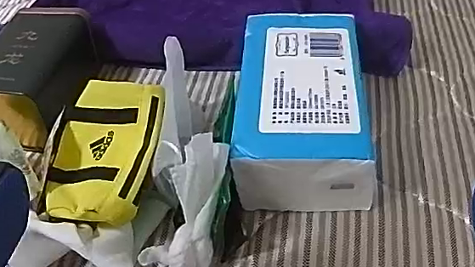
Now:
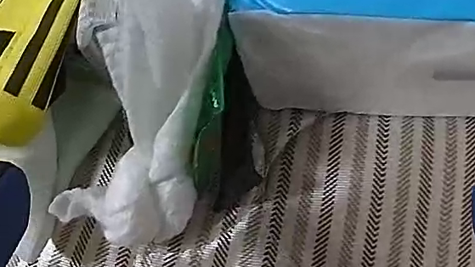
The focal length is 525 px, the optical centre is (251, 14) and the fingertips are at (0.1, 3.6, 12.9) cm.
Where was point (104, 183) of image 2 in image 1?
[166, 242]
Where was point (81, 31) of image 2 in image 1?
[155, 168]
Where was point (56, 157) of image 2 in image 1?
[133, 232]
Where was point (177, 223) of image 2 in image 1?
[204, 264]
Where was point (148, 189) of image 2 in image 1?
[191, 244]
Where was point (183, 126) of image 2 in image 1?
[209, 212]
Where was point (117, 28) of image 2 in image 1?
[180, 166]
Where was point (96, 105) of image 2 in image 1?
[155, 204]
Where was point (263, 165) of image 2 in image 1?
[247, 238]
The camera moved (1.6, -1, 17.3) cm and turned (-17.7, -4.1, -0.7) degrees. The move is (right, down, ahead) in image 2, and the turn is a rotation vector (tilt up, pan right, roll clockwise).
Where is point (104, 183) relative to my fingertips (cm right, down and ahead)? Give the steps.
In image 1: (166, 242)
Lens distortion: too large to triangulate
Depth: about 17.7 cm
Right of the camera: about -5.3 cm
Down from the camera: about 6.1 cm
Offset = (right, down, depth) - fingertips = (-5.3, 6.1, 17.7) - (0.1, 3.6, 12.9) = (-5.4, 2.5, 4.8) cm
Between the fingers? no
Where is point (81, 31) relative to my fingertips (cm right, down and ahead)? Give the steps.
In image 1: (155, 168)
Lens distortion: small
Corrected for the turn = (155, 168) rotated by (17.7, 4.1, 0.7) degrees = (196, 0)
Parallax in x = 196 - 81 = 115 px
Pixels from centre = 196 - 251 = -55 px
Depth = (focal length * move right - pixels from centre * move ahead) / parallax = (525 * 1.6 - (-55) * 17.3) / 115 = (840 - (-951.5)) / 115 = 1791.5 / 115 = 15.6 cm
Right of the camera = (x - centre x) * depth / focal length = (81 - 251) * 15.6 / 525 = -5.1 cm
Down from the camera = (y - centre y) * depth / focal length = (31 - 14) * 15.6 / 525 = 0.5 cm
Offset = (right, down, depth) - fingertips = (-5.1, 0.5, 15.6) - (0.1, 3.6, 12.9) = (-5.2, -3.1, 2.7) cm
Between the fingers? no
